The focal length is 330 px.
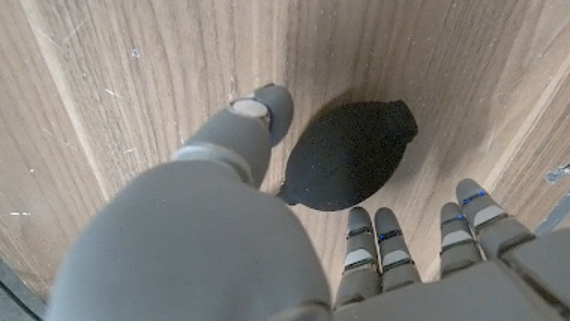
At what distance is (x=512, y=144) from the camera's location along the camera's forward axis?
20.7cm

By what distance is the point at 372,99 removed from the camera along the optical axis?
0.201m

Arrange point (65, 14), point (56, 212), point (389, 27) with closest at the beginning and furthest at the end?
point (389, 27)
point (65, 14)
point (56, 212)

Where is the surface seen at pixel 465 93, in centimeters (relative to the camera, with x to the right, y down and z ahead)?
(10.9, -3.8, 19.0)

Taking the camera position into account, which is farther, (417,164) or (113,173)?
(113,173)

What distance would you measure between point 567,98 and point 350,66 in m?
0.138

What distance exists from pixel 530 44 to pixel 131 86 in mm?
223

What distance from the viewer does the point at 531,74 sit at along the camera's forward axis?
0.582 feet

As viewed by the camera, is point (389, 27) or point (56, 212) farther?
point (56, 212)

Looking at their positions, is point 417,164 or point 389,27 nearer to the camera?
point 389,27

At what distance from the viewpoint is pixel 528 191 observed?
9.08 inches

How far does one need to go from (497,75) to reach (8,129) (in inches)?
11.65

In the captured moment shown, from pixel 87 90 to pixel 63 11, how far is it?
0.131 ft

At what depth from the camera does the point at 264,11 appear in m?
0.179

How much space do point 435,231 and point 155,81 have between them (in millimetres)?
232

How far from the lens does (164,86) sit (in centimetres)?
21.3

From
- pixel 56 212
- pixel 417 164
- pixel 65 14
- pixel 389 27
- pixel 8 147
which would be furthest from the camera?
pixel 56 212

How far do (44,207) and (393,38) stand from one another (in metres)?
0.276

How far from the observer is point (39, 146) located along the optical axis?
25.1 cm

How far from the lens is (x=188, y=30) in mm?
191

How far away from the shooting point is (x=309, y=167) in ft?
0.619

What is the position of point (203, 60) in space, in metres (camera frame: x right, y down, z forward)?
(-0.041, -0.048, 0.200)

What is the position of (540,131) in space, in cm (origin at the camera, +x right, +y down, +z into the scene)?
(17.1, -1.9, 19.8)
